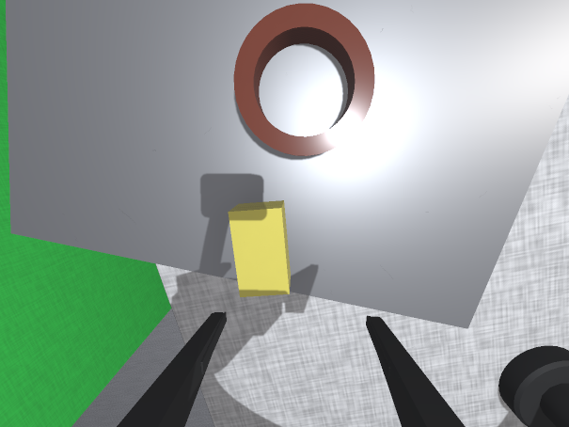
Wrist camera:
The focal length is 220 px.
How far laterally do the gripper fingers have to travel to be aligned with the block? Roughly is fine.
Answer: Just about 3 centimetres to the left.
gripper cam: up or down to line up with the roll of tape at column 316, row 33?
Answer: Move the hand up.
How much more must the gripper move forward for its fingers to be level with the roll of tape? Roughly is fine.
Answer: 9 centimetres or so.
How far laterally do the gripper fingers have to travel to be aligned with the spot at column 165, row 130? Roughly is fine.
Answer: About 12 centimetres to the left.
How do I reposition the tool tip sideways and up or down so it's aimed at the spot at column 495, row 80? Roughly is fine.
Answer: 17 centimetres to the right and 14 centimetres up, then it's aligned.
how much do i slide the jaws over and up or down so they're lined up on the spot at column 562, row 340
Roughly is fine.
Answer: I'd say 28 centimetres to the right and 11 centimetres down.
